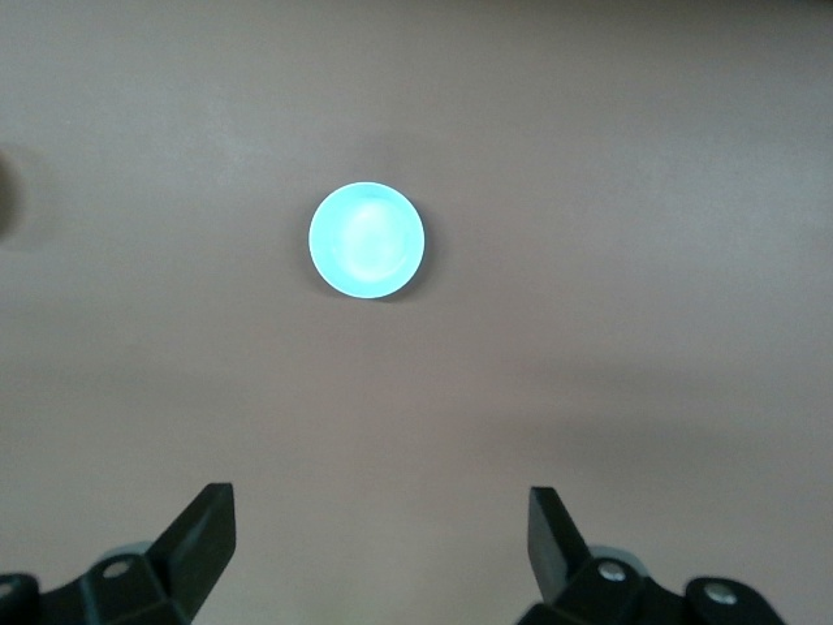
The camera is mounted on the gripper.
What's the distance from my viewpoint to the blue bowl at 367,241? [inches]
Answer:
about 22.1in
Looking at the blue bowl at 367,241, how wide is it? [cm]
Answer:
about 12.3cm
